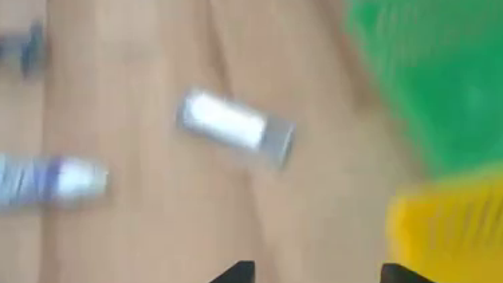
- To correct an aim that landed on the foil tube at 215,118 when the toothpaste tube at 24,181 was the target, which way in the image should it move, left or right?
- left
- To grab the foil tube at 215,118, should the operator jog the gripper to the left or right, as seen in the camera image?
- left
